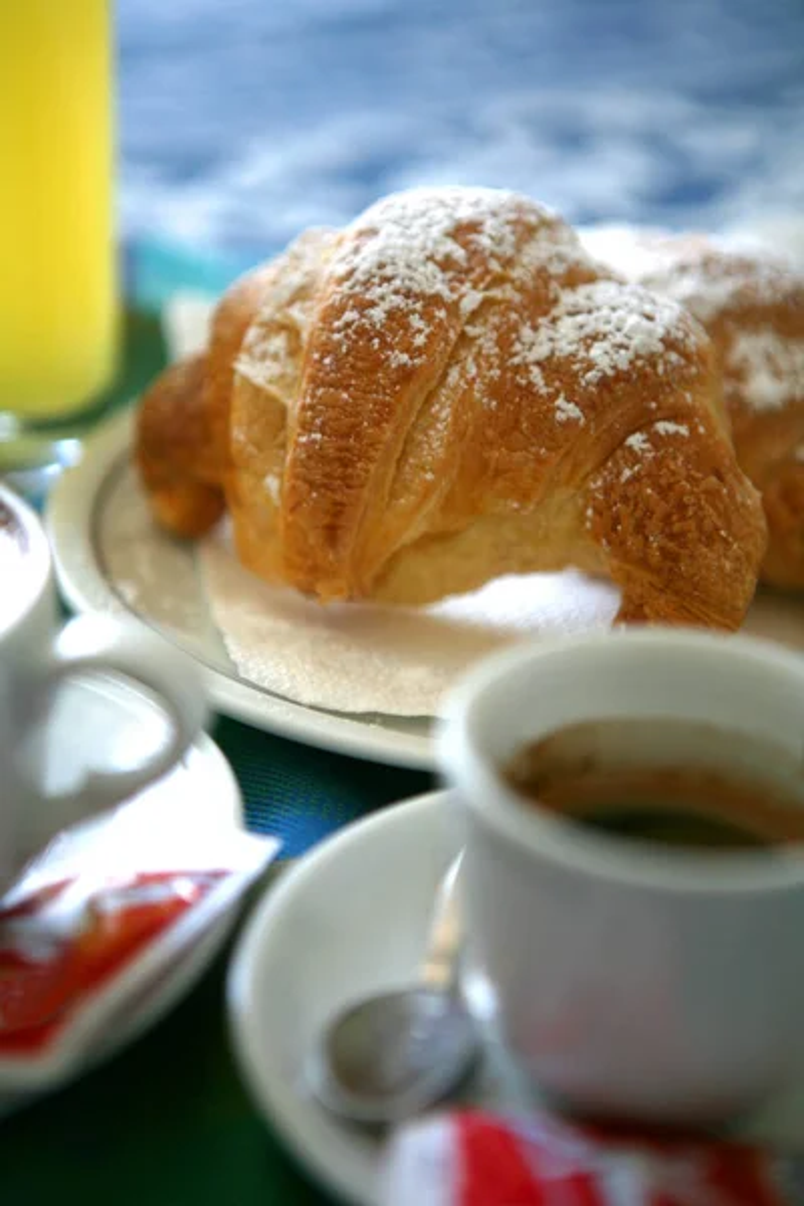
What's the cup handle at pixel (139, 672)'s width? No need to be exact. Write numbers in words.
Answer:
Three centimetres.
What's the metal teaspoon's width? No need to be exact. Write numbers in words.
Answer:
Two centimetres.
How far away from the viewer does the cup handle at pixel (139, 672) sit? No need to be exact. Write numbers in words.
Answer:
Thirty-seven centimetres.
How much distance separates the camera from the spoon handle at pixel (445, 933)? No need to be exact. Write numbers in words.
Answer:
Thirty-eight centimetres.
